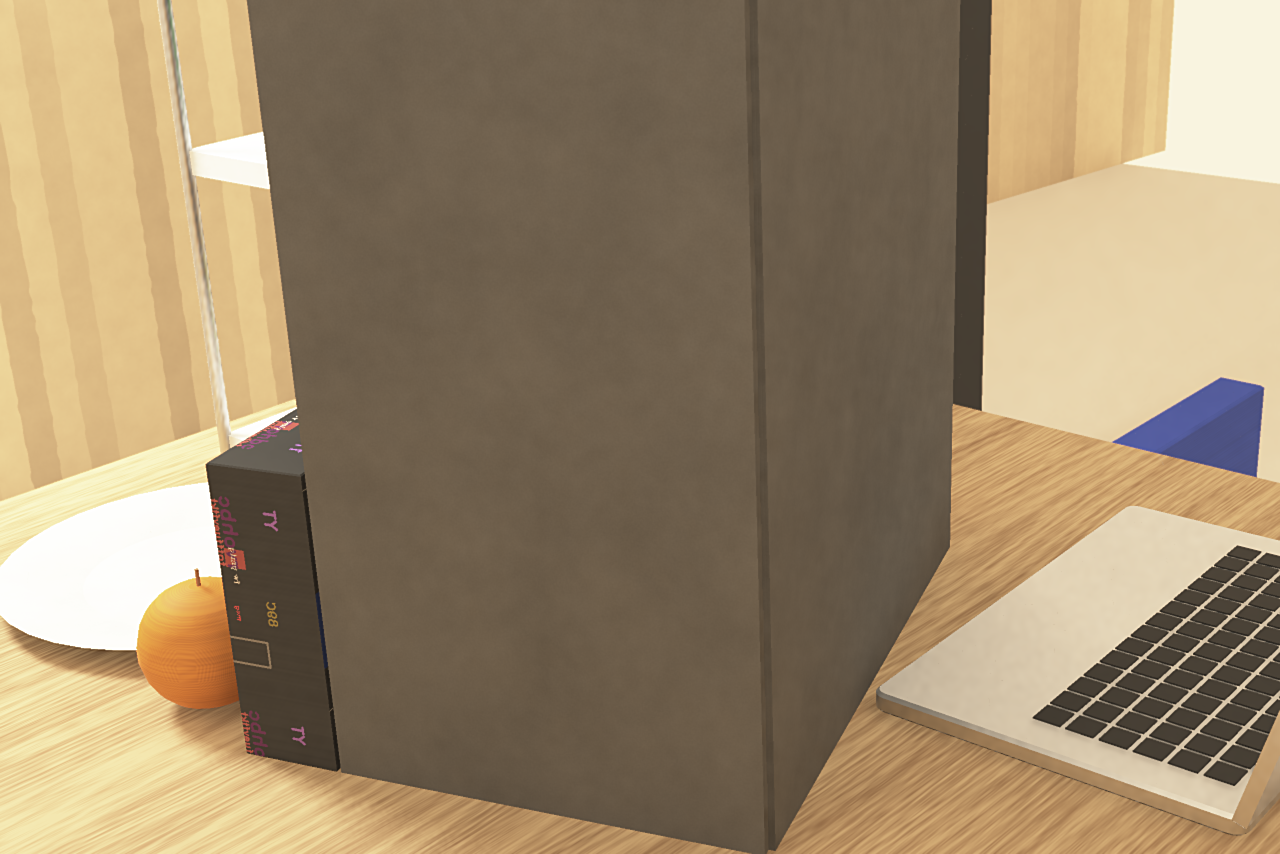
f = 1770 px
Along the camera's viewing axis, the point at x=649, y=838 is 87.7 cm out.
The distance between the lens and the point at x=733, y=679 is 83.0 cm.
The range from the camera to the point at x=965, y=725 is 94.3 cm.
The point at x=71, y=606 lies at roughly 113.3 cm from the camera.
Of the point at x=148, y=518 and the point at x=821, y=720, nearest the camera position is the point at x=821, y=720.
The distance of the point at x=71, y=606 from the point at x=733, y=679 is about 50.8 cm.
The z-distance from the camera to the point at x=286, y=695 is 94.2 cm.
